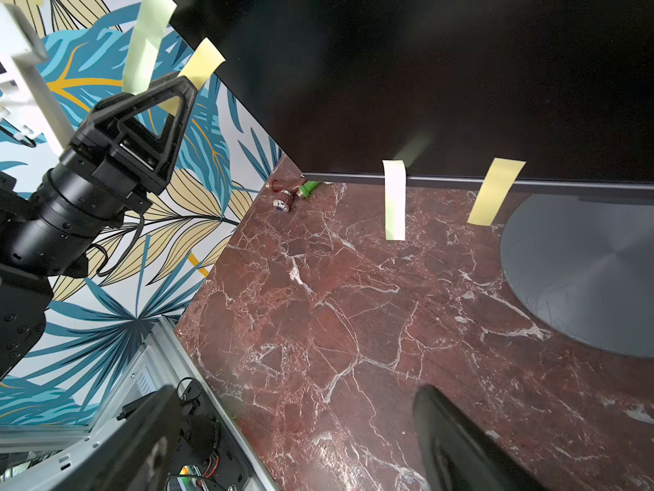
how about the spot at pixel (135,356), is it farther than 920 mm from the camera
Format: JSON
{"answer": false}
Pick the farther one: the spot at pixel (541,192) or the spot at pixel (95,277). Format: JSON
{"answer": "spot at pixel (95,277)"}
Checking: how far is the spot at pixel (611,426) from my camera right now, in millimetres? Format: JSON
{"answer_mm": 294}
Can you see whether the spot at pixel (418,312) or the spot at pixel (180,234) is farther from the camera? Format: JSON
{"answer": "spot at pixel (180,234)"}
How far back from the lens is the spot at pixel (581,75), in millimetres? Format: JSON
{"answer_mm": 149}
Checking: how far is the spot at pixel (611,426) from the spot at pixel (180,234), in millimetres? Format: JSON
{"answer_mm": 714}
